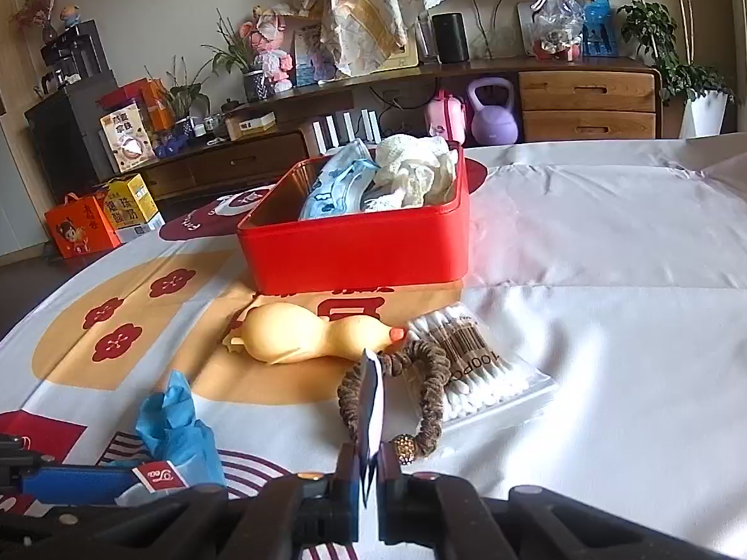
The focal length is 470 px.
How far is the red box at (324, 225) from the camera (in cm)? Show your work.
True size ≈ 17.9 cm
Opposite edges: (237, 235), (468, 210)
Size in the image = √((468 − 237)² + (235 − 210)²) = 232 px
Distance = focal length × true size ÷ size in the image = 470 × 17.9 ÷ 232 = 36.3 cm
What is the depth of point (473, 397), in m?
0.227
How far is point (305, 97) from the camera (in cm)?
163.1
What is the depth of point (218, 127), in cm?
176.7
